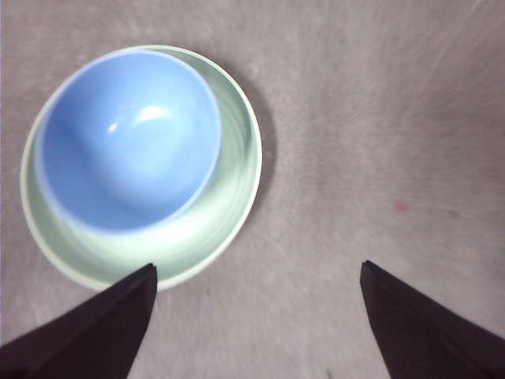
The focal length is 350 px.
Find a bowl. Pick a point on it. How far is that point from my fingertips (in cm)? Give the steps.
Where the fingertips would meet: at (261, 273), depth: about 12.3 cm
Bowl: at (130, 138), depth: about 31.2 cm
Ahead = object depth - fingertip depth = 31.2 - 12.3 = 18.9 cm
Right of the fingertips: about -11.3 cm
Down from the fingertips: about -7.3 cm
Straight-line distance = sqrt(ahead^2 + right^2 + down^2) = sqrt(18.9^2 + (-11.3)^2 + (-7.3)^2) = 23.2 cm
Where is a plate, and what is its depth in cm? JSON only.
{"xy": [236, 173], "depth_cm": 29.0}
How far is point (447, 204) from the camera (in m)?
0.271
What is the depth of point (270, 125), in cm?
30.1
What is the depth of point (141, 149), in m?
0.309
